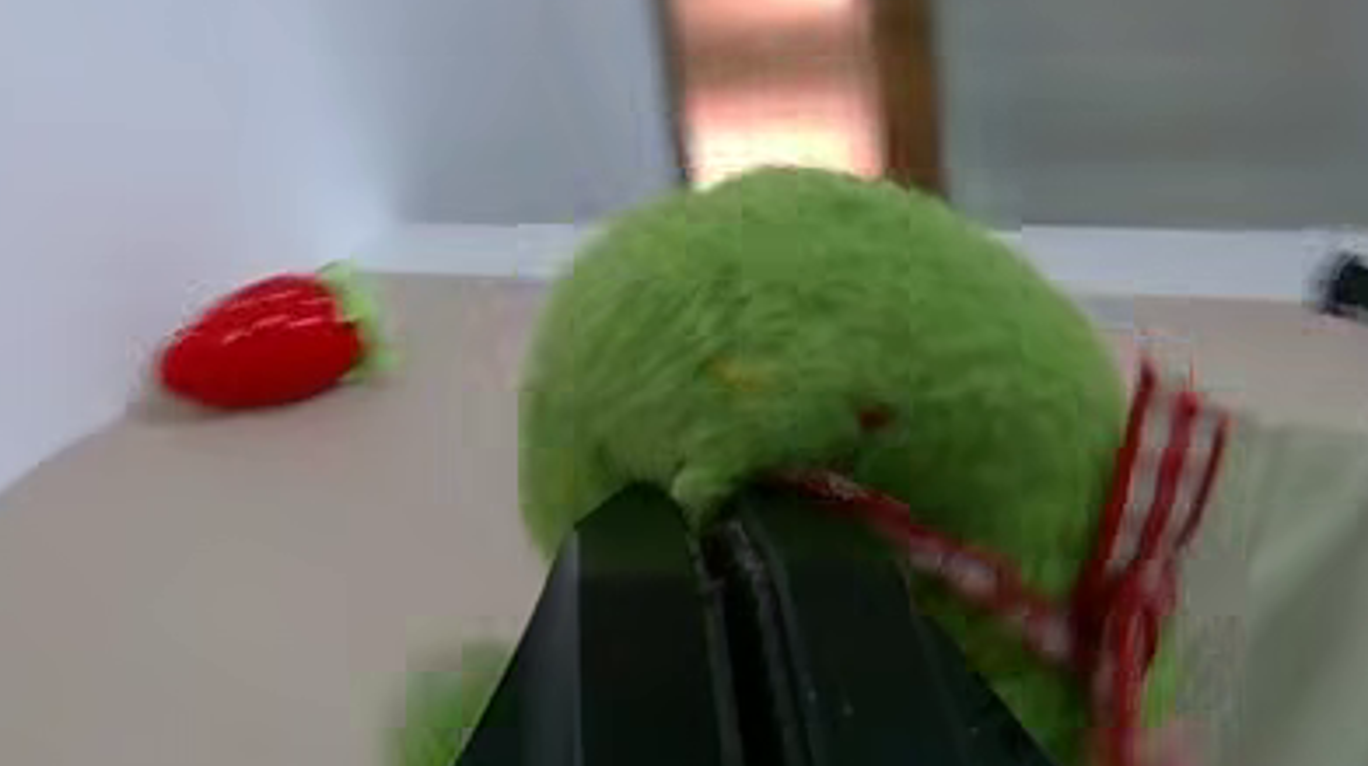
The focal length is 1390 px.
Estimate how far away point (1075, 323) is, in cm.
10.8
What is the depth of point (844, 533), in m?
0.086
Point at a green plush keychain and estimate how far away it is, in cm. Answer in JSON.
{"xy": [802, 327], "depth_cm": 9.6}
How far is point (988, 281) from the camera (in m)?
0.103
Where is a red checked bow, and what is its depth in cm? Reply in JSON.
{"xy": [1107, 631], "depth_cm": 10.4}
